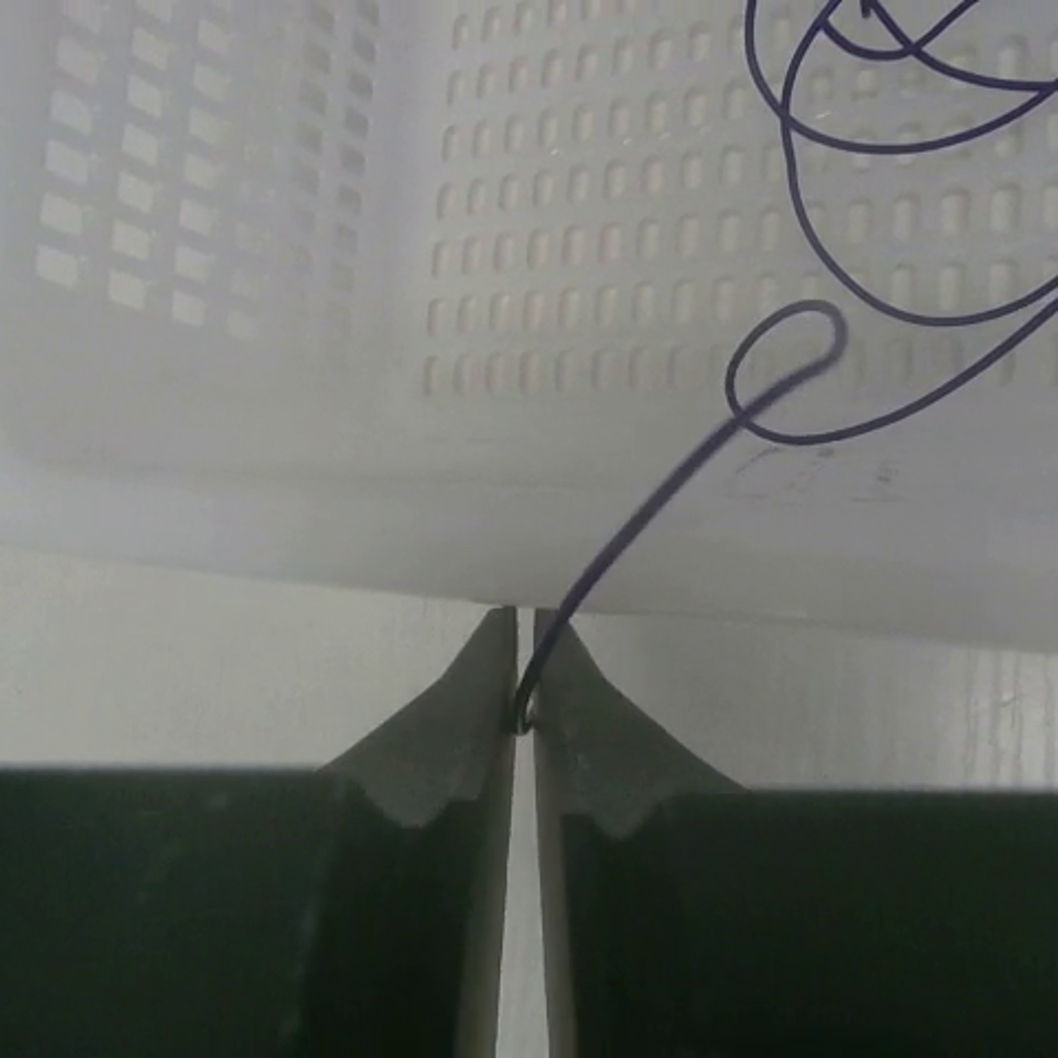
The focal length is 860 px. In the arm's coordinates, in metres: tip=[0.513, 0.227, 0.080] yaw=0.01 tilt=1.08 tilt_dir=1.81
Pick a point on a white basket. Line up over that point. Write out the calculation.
White basket: pixel (351, 292)
Where the gripper would land: (631, 649)
Error right in the picture ≈ -0.067 m
Error up in the picture ≈ 0.094 m
Picture right, in the arm's axes = (cos(yaw), sin(yaw)) = (cos(0.01), sin(0.01)) = (1.000, 0.010)
Picture up, in the arm's axes = (-sin(yaw), cos(yaw)) = (-0.010, 1.000)
Move = error right * picture right + error up * picture up = -0.067 * (1.000, 0.010) + 0.094 * (-0.010, 1.000) = (-0.068, 0.093) m
Target = tip + move = (0.513, 0.227) + (-0.068, 0.093) = (0.445, 0.320) m
Distance to move = sqrt((-0.068)^2 + 0.093^2) = 0.115 m
Lined up already (within 0.02 m)? 0.115 >= 0.02, so no
